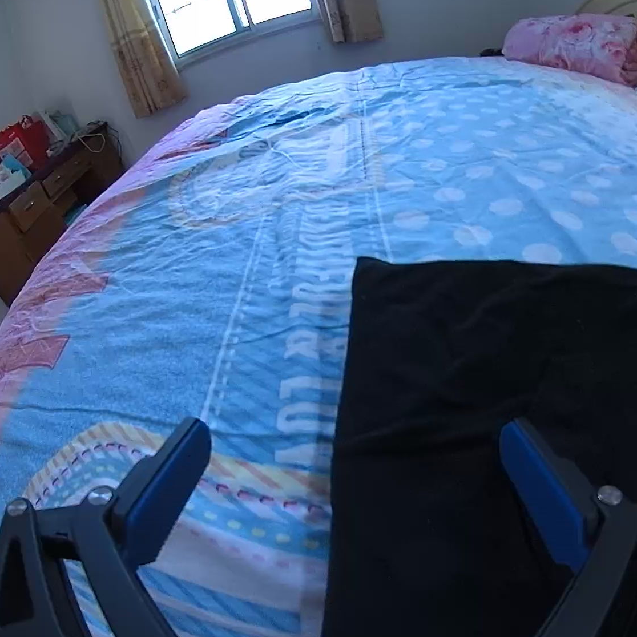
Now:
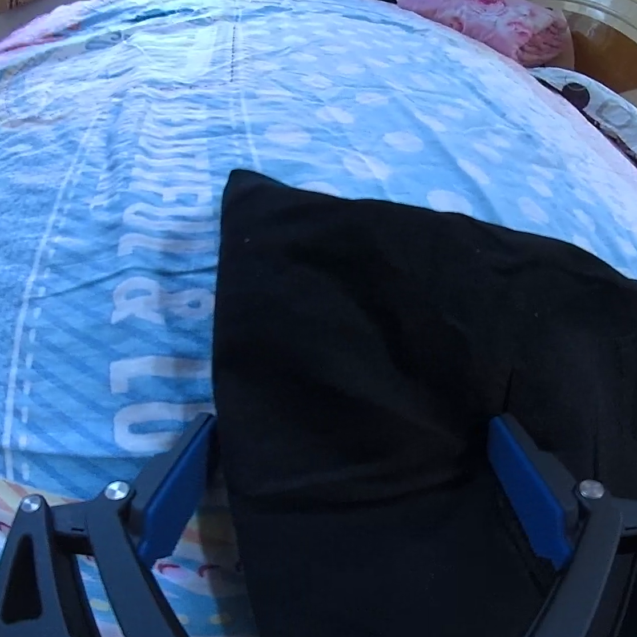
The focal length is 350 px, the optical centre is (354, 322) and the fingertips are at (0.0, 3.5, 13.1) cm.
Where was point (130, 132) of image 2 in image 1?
[291, 230]
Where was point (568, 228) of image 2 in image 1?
out of view
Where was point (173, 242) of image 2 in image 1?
[328, 308]
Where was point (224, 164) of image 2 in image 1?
[363, 250]
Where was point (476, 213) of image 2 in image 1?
[563, 258]
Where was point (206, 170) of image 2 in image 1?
[351, 256]
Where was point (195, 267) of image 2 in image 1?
[342, 323]
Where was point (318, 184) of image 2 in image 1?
[431, 257]
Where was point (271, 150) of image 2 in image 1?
[398, 234]
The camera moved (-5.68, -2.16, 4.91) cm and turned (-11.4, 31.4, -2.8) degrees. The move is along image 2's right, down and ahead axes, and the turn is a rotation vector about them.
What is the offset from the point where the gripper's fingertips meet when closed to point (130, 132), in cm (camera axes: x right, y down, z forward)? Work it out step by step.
In image 1: (291, 230)
Lens distortion: too large to triangulate
Depth ≈ 18.0 cm
Right of the camera ≈ -15.6 cm
Down from the camera ≈ -13.3 cm
Offset = (right, down, depth) - fingertips = (-15.6, -13.3, 18.0) - (0.0, 3.5, 13.1) = (-15.6, -16.8, 4.9) cm
Between the fingers? no
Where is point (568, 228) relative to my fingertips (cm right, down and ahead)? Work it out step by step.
In image 1: out of view, so can't triangulate
Depth ≈ 25.5 cm
Right of the camera ≈ 18.6 cm
Down from the camera ≈ -8.2 cm
Offset = (right, down, depth) - fingertips = (18.6, -8.2, 25.5) - (0.0, 3.5, 13.1) = (18.6, -11.7, 12.4) cm
Between the fingers? no
